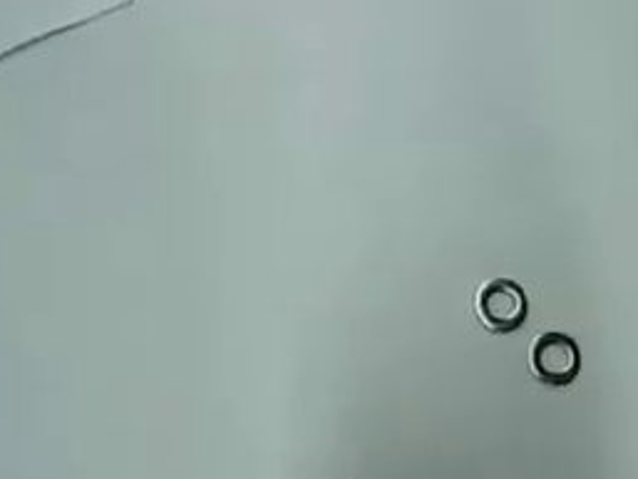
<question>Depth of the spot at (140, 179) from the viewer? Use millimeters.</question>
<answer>237 millimeters</answer>
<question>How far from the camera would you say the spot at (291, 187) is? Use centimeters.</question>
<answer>21.9 centimeters</answer>
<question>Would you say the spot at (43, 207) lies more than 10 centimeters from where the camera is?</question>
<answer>yep</answer>
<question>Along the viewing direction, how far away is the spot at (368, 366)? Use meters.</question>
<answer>0.182 meters</answer>
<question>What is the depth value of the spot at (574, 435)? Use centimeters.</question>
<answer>15.7 centimeters</answer>
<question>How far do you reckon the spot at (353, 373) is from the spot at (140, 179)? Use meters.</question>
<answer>0.135 meters</answer>
